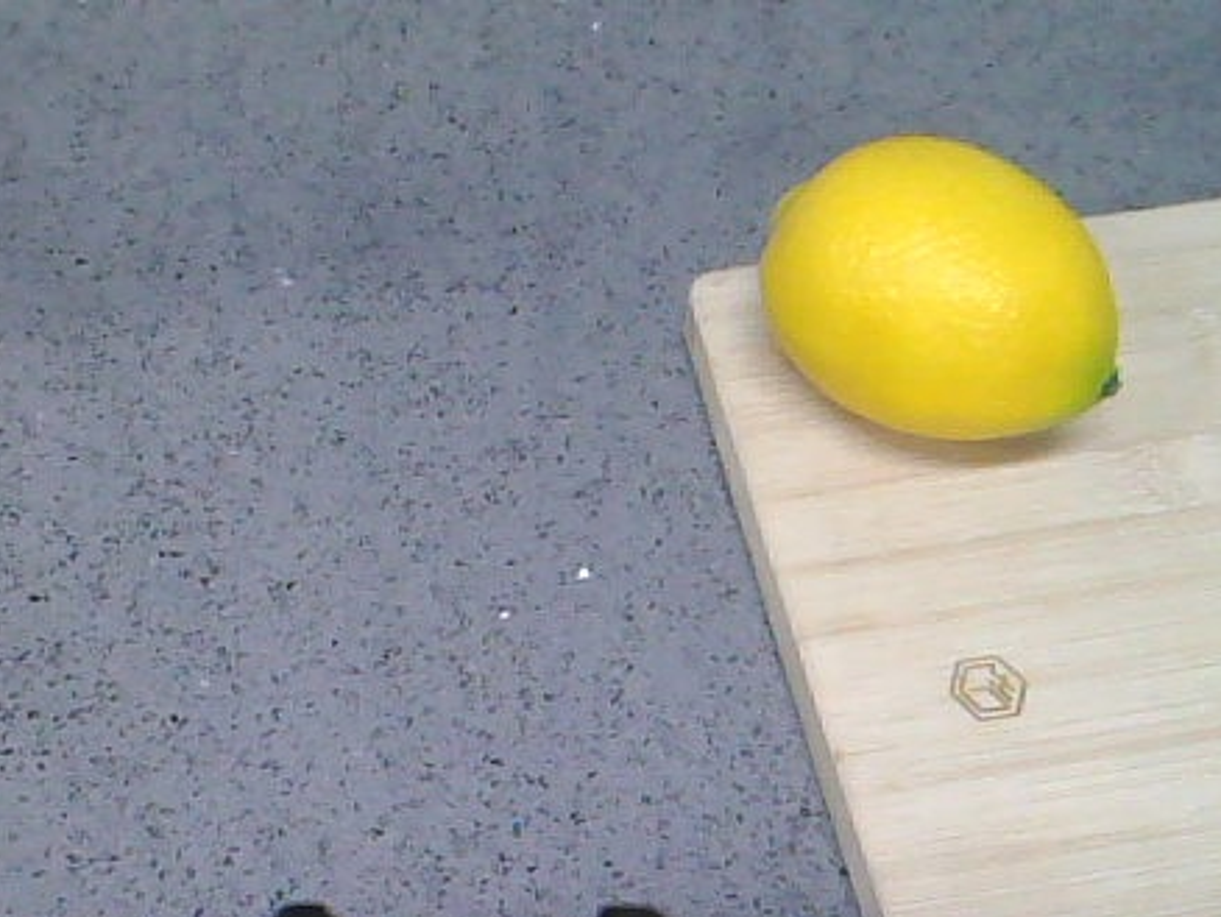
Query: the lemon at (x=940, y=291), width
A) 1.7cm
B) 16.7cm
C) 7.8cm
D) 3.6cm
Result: C
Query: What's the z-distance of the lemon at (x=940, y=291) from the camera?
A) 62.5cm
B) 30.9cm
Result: B
